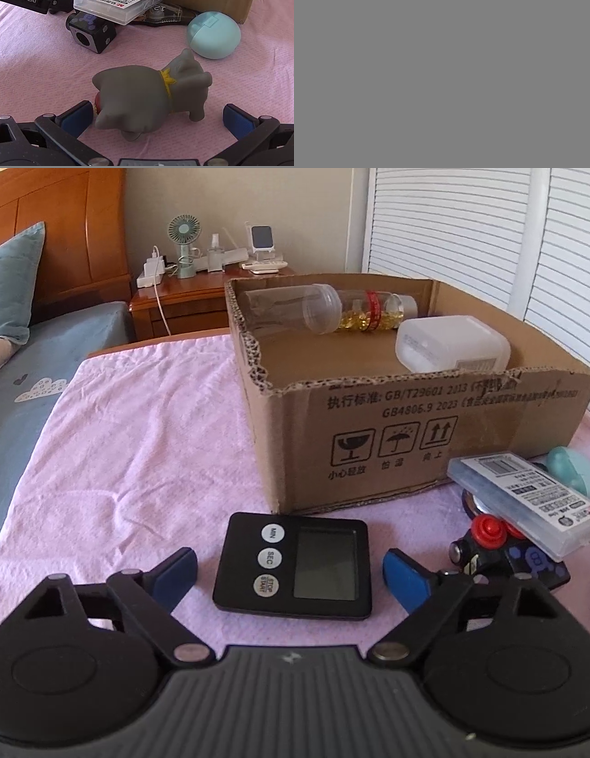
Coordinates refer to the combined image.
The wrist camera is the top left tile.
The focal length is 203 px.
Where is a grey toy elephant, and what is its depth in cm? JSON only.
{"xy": [151, 93], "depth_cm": 11.1}
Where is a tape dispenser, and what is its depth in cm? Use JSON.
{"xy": [163, 12], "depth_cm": 21.4}
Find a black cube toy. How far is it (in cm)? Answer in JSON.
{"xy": [92, 33], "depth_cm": 17.0}
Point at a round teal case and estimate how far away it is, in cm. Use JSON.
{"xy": [214, 38], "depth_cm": 17.7}
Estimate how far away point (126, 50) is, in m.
0.191
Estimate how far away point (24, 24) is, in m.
0.216
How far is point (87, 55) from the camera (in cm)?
18.7
